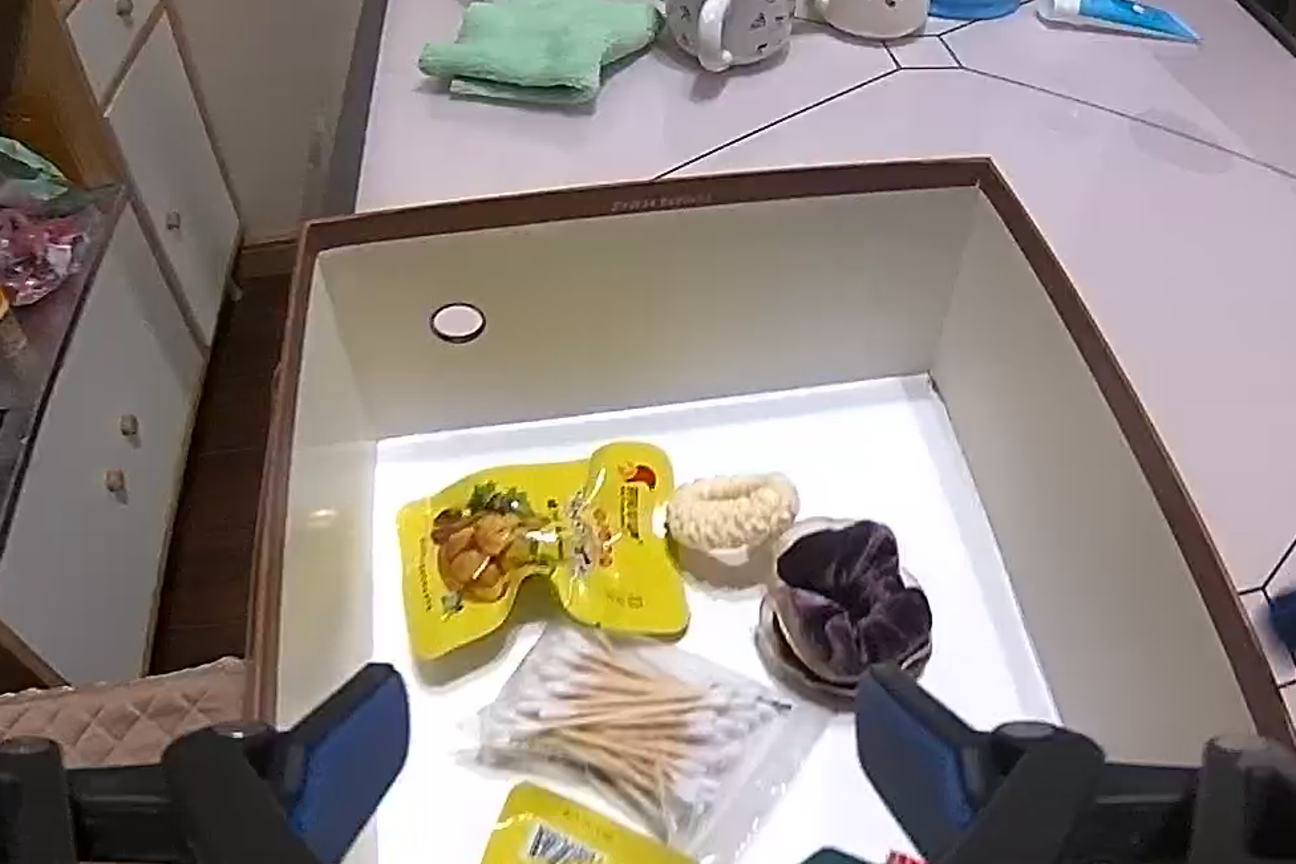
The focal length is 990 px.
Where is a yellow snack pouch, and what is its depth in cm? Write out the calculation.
Location: (574, 523)
Opposite edges: (401, 563), (663, 536)
Apparent size = sqrt((663 - 401)^2 + (563 - 536)^2) = 263 px
Real size: about 9.8 cm
Distance = focal length * real size / apparent size = 990 * 9.8 / 263 = 36.9 cm
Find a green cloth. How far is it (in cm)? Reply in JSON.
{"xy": [545, 49], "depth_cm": 55.3}
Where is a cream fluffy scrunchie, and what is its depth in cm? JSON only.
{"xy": [715, 516], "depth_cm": 34.3}
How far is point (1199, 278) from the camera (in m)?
0.466
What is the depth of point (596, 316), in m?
0.363
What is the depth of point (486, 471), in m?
0.373
